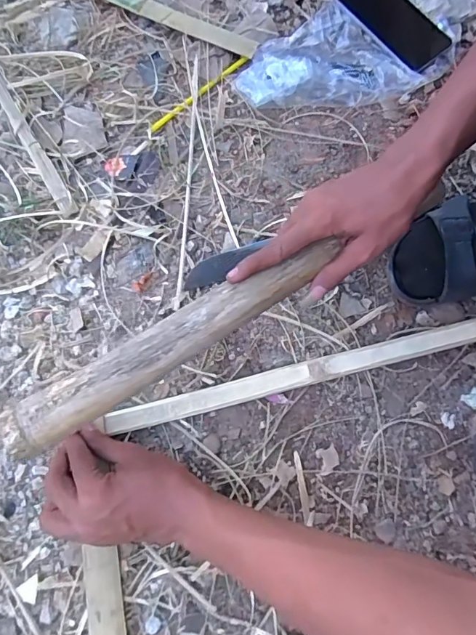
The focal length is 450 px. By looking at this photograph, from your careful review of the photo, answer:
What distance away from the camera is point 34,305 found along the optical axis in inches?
18.49

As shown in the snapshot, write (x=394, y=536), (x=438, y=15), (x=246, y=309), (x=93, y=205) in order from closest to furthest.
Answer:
(x=246, y=309), (x=394, y=536), (x=93, y=205), (x=438, y=15)

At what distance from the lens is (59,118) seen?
1.692ft

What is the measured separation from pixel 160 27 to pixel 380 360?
1.698 ft

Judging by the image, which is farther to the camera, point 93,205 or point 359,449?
point 93,205

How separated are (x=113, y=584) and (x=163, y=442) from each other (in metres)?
0.116

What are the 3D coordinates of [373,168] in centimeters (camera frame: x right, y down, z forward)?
(11.5, -12.9, 36.0)

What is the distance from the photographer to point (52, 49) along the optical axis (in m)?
0.536

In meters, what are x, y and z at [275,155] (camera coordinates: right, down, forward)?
(0.046, -0.204, 0.525)

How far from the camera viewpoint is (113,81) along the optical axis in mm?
539

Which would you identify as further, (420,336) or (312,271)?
(420,336)

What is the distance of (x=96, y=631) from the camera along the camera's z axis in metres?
0.389

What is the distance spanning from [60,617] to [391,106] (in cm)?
64.5

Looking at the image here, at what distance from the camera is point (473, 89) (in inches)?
12.96

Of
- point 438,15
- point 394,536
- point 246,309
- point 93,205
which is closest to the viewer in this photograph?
point 246,309

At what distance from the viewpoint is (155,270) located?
486mm

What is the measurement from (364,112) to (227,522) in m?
0.489

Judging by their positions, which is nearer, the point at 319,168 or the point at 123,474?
the point at 123,474

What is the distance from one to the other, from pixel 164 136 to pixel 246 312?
0.909 feet

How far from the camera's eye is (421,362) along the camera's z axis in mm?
471

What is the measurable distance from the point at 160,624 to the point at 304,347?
0.267m

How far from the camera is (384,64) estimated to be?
568 millimetres

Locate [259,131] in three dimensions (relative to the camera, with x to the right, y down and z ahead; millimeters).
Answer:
(27, -238, 531)
